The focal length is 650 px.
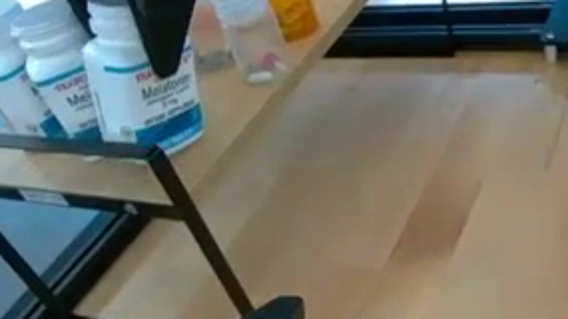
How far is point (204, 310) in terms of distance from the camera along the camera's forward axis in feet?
1.636

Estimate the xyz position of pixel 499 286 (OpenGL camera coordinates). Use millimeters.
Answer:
(146, -86, -418)

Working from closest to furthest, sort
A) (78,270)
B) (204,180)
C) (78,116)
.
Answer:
(204,180)
(78,116)
(78,270)

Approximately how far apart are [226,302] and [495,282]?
20.2 cm

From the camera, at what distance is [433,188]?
0.522 m

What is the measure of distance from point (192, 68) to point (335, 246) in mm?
196

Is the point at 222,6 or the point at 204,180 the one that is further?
the point at 222,6

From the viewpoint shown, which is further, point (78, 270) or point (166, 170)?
point (78, 270)

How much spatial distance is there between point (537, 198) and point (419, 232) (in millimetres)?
95

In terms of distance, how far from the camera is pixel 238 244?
54.7 cm

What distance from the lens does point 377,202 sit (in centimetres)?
53.1

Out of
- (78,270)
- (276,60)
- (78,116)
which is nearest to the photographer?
(78,116)

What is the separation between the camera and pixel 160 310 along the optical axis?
51.6 cm

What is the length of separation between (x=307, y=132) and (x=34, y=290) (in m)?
0.276

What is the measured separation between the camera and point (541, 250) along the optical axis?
1.415ft

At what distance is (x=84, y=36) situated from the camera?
388 mm

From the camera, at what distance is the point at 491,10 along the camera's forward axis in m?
0.693

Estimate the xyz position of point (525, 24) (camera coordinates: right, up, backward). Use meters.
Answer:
(0.252, 0.142, -0.656)

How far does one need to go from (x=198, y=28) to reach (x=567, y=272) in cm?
30.3

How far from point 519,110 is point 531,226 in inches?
6.11

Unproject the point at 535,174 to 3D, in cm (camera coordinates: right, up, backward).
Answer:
(20.2, -1.1, -49.5)

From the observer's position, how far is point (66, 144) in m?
0.371
